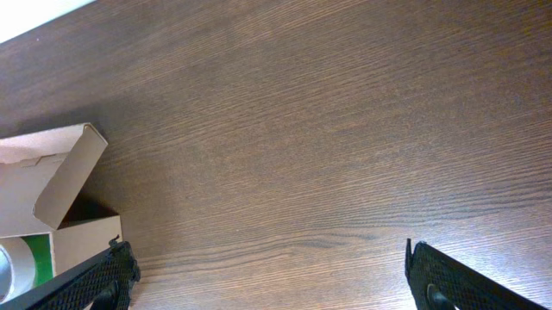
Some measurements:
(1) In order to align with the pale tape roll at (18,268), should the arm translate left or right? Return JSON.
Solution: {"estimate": "left"}
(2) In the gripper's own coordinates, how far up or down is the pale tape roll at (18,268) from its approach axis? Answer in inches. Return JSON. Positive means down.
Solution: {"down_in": 7.9}
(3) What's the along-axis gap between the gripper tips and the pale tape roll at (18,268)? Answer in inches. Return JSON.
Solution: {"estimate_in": 7.1}
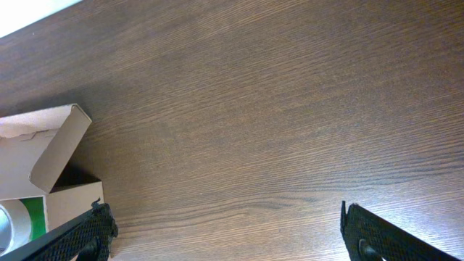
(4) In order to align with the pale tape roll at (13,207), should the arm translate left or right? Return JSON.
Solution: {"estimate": "left"}
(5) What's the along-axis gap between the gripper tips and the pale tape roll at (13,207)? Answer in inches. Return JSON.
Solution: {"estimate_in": 7.7}
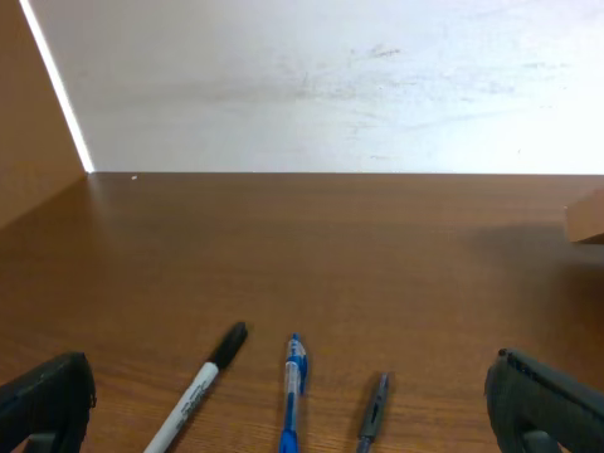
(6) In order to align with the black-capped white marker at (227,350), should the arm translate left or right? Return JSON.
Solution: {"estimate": "left"}
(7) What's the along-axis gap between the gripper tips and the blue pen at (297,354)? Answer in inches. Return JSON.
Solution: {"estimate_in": 6.6}
